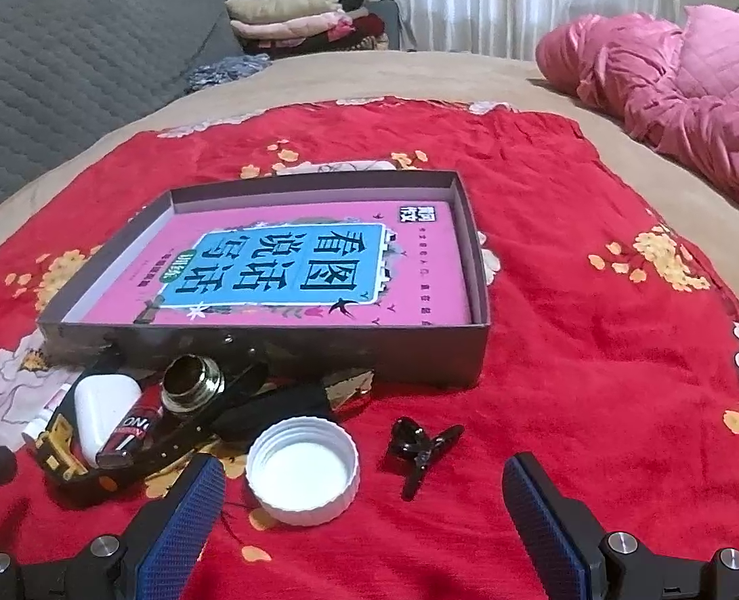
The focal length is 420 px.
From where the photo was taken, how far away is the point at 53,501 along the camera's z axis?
159 mm

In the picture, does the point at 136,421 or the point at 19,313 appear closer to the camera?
the point at 136,421

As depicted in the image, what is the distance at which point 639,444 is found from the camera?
0.560 feet

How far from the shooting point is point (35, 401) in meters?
0.216

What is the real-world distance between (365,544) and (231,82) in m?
1.402

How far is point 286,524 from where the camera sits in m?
0.158

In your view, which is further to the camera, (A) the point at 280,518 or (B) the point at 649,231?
(B) the point at 649,231

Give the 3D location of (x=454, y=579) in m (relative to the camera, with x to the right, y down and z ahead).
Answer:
(0.034, 0.107, 0.133)

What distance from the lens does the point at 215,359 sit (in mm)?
221

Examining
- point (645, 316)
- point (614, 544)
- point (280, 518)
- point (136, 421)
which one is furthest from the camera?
point (645, 316)

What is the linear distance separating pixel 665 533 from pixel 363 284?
0.769ft

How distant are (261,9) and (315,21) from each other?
0.263m

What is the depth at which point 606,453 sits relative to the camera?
0.169 m

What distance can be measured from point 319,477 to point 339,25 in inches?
77.81

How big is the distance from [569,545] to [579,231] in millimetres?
336

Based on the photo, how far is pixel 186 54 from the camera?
4.009 feet

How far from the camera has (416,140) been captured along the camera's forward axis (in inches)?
20.84

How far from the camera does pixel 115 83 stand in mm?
906

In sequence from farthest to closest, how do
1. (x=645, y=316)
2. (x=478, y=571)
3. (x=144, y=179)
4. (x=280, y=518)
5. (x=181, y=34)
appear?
(x=181, y=34) → (x=144, y=179) → (x=645, y=316) → (x=280, y=518) → (x=478, y=571)

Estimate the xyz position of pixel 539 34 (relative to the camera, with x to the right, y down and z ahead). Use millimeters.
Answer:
(1096, -1775, 2179)

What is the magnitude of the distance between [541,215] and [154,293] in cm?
34.4

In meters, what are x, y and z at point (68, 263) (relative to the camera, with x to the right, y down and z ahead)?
(-0.310, -0.047, 0.351)

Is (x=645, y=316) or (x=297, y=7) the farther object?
(x=297, y=7)
